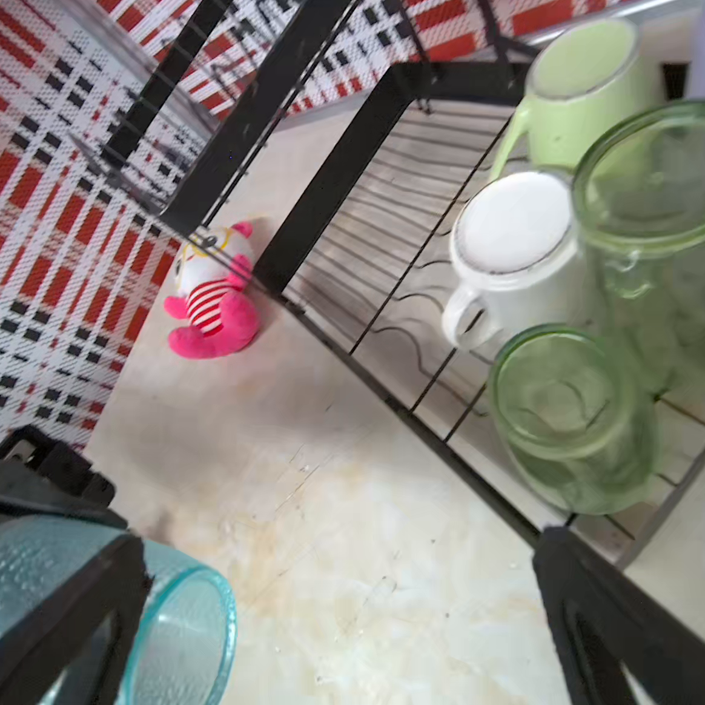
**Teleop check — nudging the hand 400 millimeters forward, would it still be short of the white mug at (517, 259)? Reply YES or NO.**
NO

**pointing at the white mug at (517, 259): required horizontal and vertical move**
Slide 106 millimeters right and 17 millimeters up.

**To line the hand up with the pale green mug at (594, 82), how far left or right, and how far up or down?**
Shift 144 millimeters right and 105 millimeters up.

